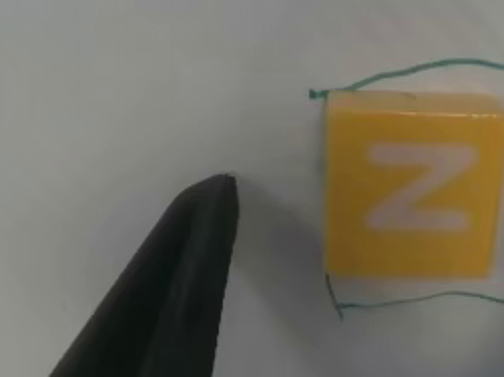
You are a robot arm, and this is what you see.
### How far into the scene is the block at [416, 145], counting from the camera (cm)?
11.2

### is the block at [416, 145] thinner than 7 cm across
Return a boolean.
True

